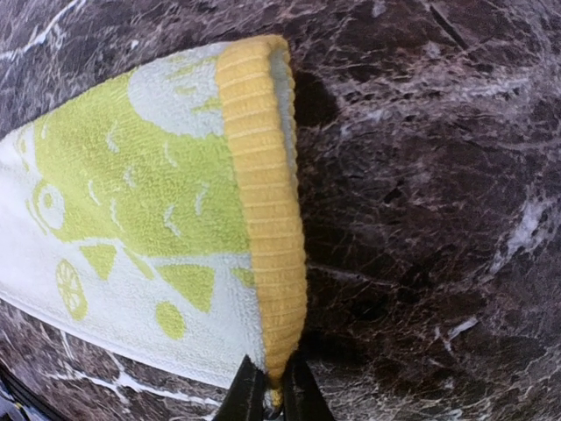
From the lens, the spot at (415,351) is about 0.088 metres away.
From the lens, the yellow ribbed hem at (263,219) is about 0.080 metres away.
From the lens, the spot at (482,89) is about 0.067 metres away.
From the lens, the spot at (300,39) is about 0.082 metres away.
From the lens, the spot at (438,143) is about 0.075 metres away.
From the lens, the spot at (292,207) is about 0.078 metres away.
